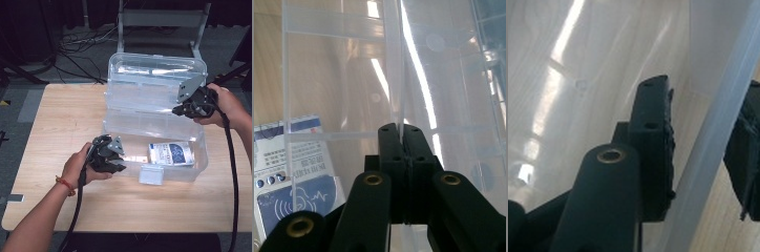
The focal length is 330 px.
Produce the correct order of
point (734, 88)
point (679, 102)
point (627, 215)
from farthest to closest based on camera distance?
point (679, 102)
point (734, 88)
point (627, 215)

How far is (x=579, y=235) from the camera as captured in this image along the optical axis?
58 millimetres

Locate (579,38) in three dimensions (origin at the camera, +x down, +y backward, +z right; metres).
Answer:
(-0.048, -0.187, -0.029)

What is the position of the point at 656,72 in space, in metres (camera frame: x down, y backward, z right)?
(-0.028, -0.175, 0.012)

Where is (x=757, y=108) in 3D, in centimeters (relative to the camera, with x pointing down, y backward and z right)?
(-0.5, -8.5, 3.3)

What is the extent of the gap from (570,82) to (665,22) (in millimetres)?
61

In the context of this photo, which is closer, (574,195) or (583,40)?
(574,195)

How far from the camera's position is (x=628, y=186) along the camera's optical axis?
6.8 centimetres

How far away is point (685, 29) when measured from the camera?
17.8 centimetres

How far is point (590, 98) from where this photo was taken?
17.8cm

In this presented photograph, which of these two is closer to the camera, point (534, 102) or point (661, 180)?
point (661, 180)

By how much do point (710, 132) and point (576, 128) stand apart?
0.105 m

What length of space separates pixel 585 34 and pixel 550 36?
0.065ft

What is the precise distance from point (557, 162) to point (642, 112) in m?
0.096

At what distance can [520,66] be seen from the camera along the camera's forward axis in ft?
0.620

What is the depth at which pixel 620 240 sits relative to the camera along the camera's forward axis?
0.184 ft

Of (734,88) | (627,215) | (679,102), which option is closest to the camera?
(627,215)

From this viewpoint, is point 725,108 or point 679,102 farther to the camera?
point 679,102

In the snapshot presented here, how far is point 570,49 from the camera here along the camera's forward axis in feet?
0.612

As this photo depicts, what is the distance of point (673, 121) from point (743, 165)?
0.086 m

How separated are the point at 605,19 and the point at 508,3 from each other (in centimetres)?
5.8

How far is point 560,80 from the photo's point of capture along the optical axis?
0.601 feet

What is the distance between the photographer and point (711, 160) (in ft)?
0.268
